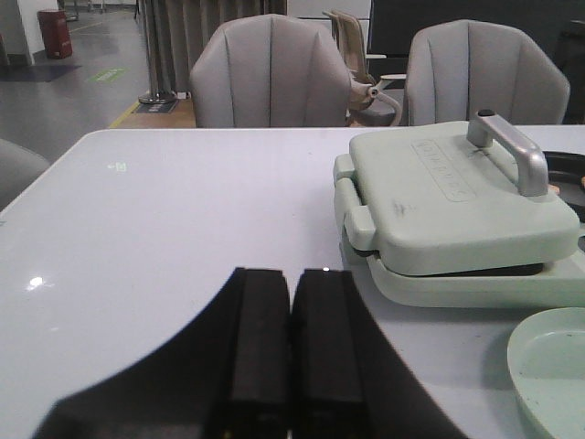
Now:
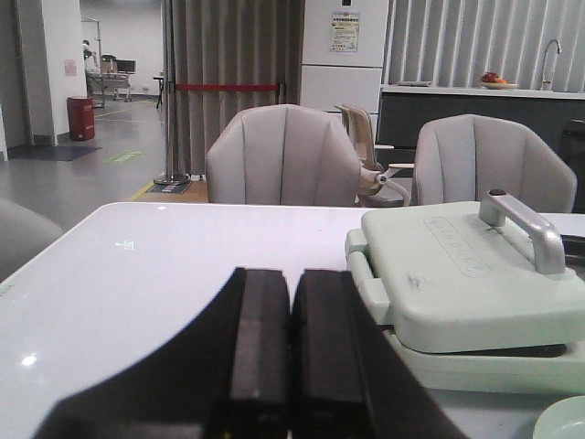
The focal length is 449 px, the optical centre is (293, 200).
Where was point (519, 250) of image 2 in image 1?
[504, 172]
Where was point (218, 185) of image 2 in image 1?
[204, 106]
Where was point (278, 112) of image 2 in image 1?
[262, 24]
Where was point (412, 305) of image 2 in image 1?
[397, 231]
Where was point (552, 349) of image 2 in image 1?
[530, 268]
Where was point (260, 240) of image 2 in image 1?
[249, 166]
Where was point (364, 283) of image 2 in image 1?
[350, 210]
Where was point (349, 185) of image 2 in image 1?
[340, 101]
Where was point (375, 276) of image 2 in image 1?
[362, 203]
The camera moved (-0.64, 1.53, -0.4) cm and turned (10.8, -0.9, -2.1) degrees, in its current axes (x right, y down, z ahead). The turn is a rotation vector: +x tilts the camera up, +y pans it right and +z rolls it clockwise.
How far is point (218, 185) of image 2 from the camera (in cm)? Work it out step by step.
Match in image 1: (204, 106)
Lens distortion: small
With the camera's turn undone = (204, 106) rotated by (-10.8, 0.9, 2.1) degrees = (215, 189)
Disparity in y = 189 − 185 = 4 px, too small to triangulate
Depth by eye ≈ 142.8 cm
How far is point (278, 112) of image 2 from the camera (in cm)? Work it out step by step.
Match in image 1: (262, 24)
Lens distortion: small
With the camera's turn undone = (262, 24) rotated by (-10.8, 0.9, 2.1) degrees = (275, 115)
Disparity in x = 275 − 278 = -3 px, too small to triangulate
Depth by eye ≈ 153.2 cm
